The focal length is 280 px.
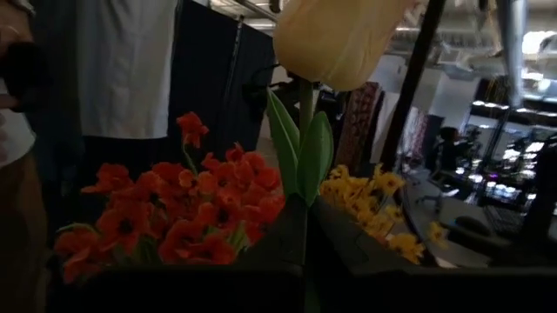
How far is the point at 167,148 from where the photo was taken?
224.1cm

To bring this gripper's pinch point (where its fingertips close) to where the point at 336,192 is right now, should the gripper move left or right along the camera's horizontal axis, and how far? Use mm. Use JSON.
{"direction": "right", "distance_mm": 75}

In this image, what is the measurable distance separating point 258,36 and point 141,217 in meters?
2.48

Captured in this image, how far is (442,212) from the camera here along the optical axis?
4.121ft

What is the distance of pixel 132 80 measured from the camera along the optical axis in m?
1.90

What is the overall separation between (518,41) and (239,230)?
400.0cm

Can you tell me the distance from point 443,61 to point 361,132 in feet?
6.55

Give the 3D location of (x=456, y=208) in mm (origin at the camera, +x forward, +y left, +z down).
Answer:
(1344, -839, 242)

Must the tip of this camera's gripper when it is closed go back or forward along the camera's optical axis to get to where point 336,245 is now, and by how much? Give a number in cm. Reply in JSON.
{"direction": "back", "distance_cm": 4.2}

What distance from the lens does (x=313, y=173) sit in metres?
0.10

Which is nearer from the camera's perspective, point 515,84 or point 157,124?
point 157,124

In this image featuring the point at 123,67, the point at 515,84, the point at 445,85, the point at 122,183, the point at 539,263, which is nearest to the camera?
the point at 122,183

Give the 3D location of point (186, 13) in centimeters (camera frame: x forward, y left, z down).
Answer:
(203.8, 67.8, -104.1)

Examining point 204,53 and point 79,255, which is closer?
point 79,255

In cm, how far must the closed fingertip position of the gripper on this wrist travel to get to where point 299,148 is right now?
2.2

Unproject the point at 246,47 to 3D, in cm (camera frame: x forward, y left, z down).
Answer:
(239.3, 28.5, -93.0)

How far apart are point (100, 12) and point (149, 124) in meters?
0.74

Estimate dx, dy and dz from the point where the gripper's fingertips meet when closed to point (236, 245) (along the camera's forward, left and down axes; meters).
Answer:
(0.087, 0.041, 0.042)

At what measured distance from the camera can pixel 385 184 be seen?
1.407 feet

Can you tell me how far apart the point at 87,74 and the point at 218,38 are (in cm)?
94.7

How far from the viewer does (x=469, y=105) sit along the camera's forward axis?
454.2cm

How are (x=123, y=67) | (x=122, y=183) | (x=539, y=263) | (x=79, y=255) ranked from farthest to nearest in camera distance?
(x=123, y=67)
(x=539, y=263)
(x=122, y=183)
(x=79, y=255)

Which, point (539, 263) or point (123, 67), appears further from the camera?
point (123, 67)

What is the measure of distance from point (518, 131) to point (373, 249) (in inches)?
207.49

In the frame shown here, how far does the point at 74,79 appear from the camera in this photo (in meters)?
1.73

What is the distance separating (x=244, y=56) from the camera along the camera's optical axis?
2407mm

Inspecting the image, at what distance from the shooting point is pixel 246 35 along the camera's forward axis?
2362mm
